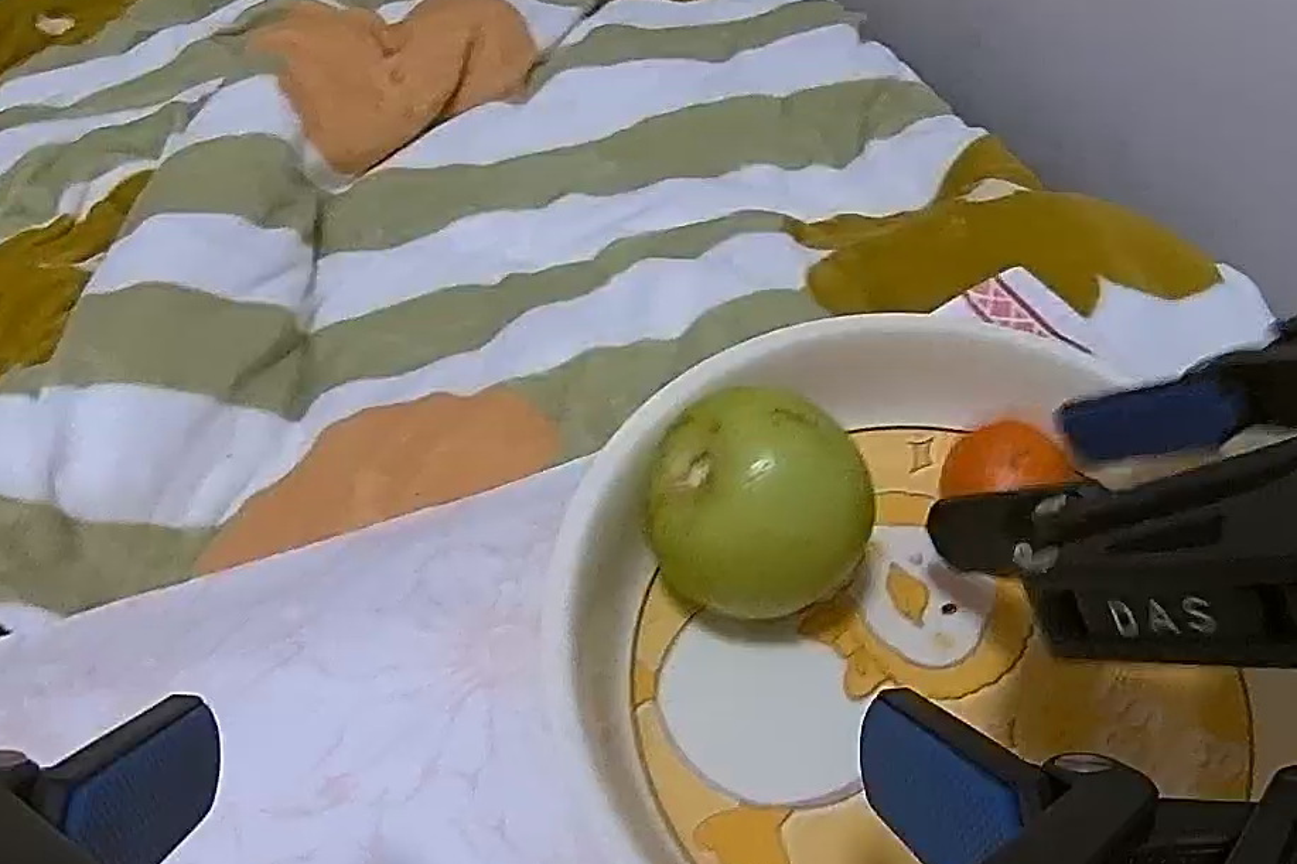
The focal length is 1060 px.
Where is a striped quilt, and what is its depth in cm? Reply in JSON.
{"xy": [205, 275], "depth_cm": 57.6}
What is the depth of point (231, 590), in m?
0.288
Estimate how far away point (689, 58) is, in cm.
77.2
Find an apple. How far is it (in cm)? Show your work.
Pixel: (760, 501)
Edges: (758, 385), (758, 621)
Apparent size = 621 - 385 = 236 px
Actual size ≈ 5.3 cm
Distance = focal length * actual size / apparent size = 1060 * 5.3 / 236 = 23.8 cm
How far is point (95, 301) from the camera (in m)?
0.547
